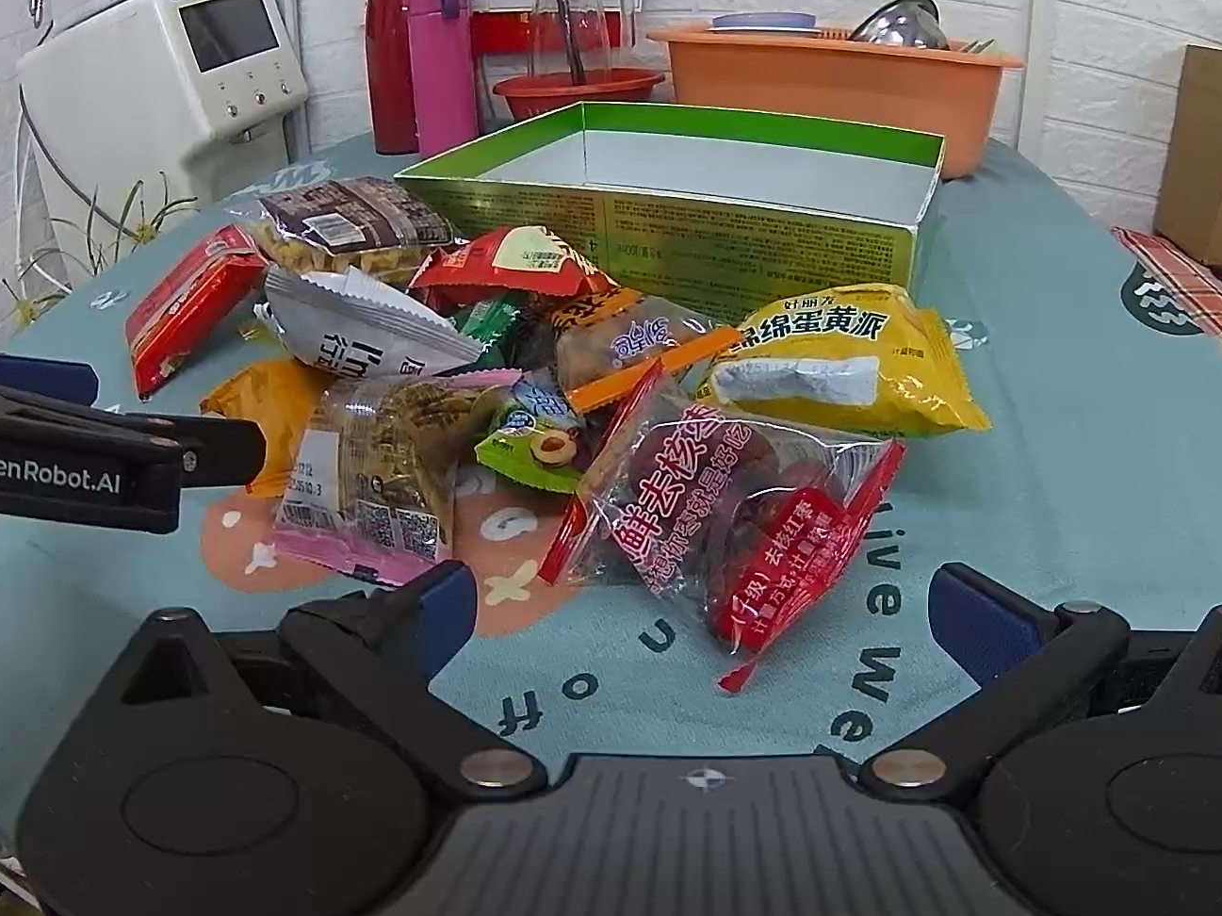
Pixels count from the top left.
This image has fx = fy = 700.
### From the green snack packet near (x=533, y=441), how far is the pink bottle near (x=439, y=21)?
(A) 40.7 inches (B) 21.3 inches
(B) 21.3 inches

### To pick up the green snack packet near (x=533, y=441), how wide is it across?
(A) 0.6 inches (B) 1.2 inches (C) 0.1 inches (D) 0.3 inches
(B) 1.2 inches

### distance camera the pink bottle
(A) 14.5 inches (B) 33.8 inches (C) 22.1 inches (D) 51.6 inches
(C) 22.1 inches

